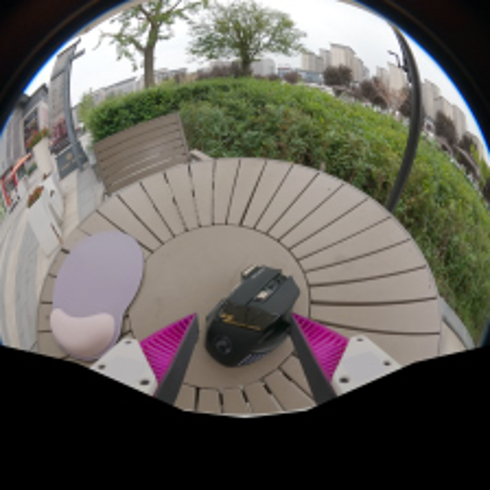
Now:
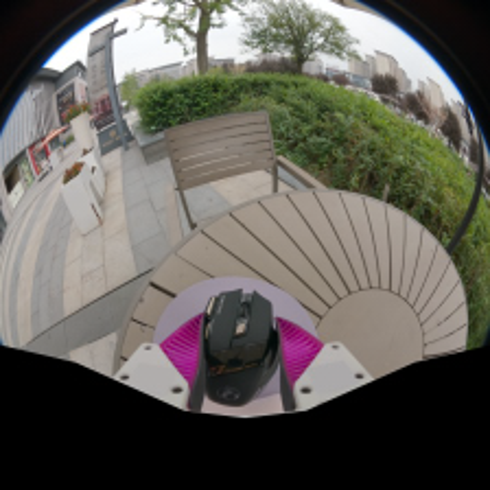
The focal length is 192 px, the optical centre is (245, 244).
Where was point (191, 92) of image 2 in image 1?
[135, 107]
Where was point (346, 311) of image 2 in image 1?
[182, 246]
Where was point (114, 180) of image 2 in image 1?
[71, 201]
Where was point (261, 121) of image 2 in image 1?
[173, 121]
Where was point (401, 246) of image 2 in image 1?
[275, 188]
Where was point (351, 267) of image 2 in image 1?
[199, 211]
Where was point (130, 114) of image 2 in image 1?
[85, 136]
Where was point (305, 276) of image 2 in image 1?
[153, 224]
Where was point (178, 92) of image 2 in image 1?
[123, 109]
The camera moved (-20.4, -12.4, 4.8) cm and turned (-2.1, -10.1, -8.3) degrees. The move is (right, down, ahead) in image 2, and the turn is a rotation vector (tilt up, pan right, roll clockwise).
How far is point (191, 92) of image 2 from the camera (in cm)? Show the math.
In image 1: (135, 107)
Lens distortion: too large to triangulate
Estimated depth ~ 216.8 cm
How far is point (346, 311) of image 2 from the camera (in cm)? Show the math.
In image 1: (182, 246)
Lens distortion: too large to triangulate
Estimated depth ~ 25.7 cm
